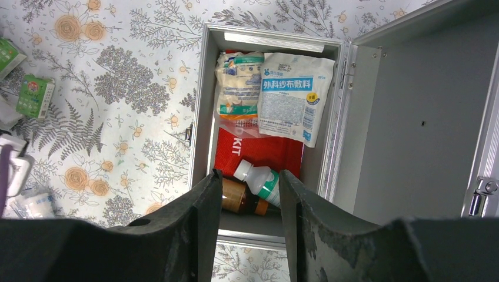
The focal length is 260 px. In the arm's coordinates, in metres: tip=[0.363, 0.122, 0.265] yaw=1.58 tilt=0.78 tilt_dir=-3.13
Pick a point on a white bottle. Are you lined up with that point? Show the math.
White bottle: pixel (260, 177)
Going straight down, the gripper lands at: (252, 140)
Offset right in the picture ≈ 0.013 m
Offset up in the picture ≈ -0.051 m
Picture right, in the arm's axes = (cos(yaw), sin(yaw)) = (cos(1.58), sin(1.58)) = (-0.009, 1.000)
Picture up, in the arm's axes = (-sin(yaw), cos(yaw)) = (-1.000, -0.009)
Move = offset right × picture right + offset up × picture up = 0.013 × (-0.009, 1.000) + (-0.051) × (-1.000, -0.009) = (0.051, 0.013) m
Target = tip + move = (0.363, 0.122) + (0.051, 0.013) = (0.414, 0.135) m
Length of the move = √(0.051² + 0.013²) = 0.053 m
Lined up (within 0.02 m)? 0.053 ≥ 0.02, so no
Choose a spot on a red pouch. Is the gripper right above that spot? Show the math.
Red pouch: pixel (272, 152)
Going straight down, the gripper lands at: (252, 140)
Offset right in the picture ≈ 0.031 m
Offset up in the picture ≈ -0.018 m
Picture right, in the arm's axes = (cos(yaw), sin(yaw)) = (cos(1.58), sin(1.58)) = (-0.009, 1.000)
Picture up, in the arm's axes = (-sin(yaw), cos(yaw)) = (-1.000, -0.009)
Move = offset right × picture right + offset up × picture up = 0.031 × (-0.009, 1.000) + (-0.018) × (-1.000, -0.009) = (0.018, 0.031) m
Target = tip + move = (0.363, 0.122) + (0.018, 0.031) = (0.381, 0.153) m
Length of the move = √(0.018² + 0.031²) = 0.036 m
Lined up (within 0.02 m)? 0.036 ≥ 0.02, so no
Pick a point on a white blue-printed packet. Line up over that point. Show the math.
White blue-printed packet: pixel (296, 76)
Going straight down, the gripper lands at: (252, 140)
Offset right in the picture ≈ 0.057 m
Offset up in the picture ≈ 0.086 m
Picture right, in the arm's axes = (cos(yaw), sin(yaw)) = (cos(1.58), sin(1.58)) = (-0.009, 1.000)
Picture up, in the arm's axes = (-sin(yaw), cos(yaw)) = (-1.000, -0.009)
Move = offset right × picture right + offset up × picture up = 0.057 × (-0.009, 1.000) + 0.086 × (-1.000, -0.009) = (-0.087, 0.056) m
Target = tip + move = (0.363, 0.122) + (-0.087, 0.056) = (0.276, 0.178) m
Length of the move = √((-0.087)² + 0.056²) = 0.103 m
Lined up before the move (within 0.02 m)? 0.103 ≥ 0.02, so no
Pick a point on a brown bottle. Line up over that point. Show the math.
Brown bottle: pixel (241, 202)
Going straight down, the gripper lands at: (252, 140)
Offset right in the picture ≈ -0.016 m
Offset up in the picture ≈ -0.089 m
Picture right, in the arm's axes = (cos(yaw), sin(yaw)) = (cos(1.58), sin(1.58)) = (-0.009, 1.000)
Picture up, in the arm's axes = (-sin(yaw), cos(yaw)) = (-1.000, -0.009)
Move = offset right × picture right + offset up × picture up = -0.016 × (-0.009, 1.000) + (-0.089) × (-1.000, -0.009) = (0.089, -0.015) m
Target = tip + move = (0.363, 0.122) + (0.089, -0.015) = (0.452, 0.107) m
Length of the move = √(0.089² + (-0.015)²) = 0.090 m
Lined up before the move (within 0.02 m)? 0.090 ≥ 0.02, so no
